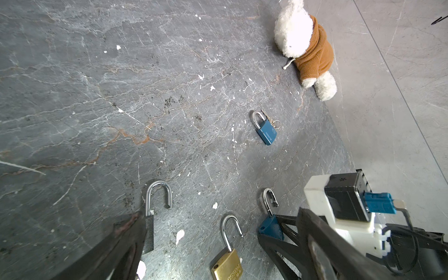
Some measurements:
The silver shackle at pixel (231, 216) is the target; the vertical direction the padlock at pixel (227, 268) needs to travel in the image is up.
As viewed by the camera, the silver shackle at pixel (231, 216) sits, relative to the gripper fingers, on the right.
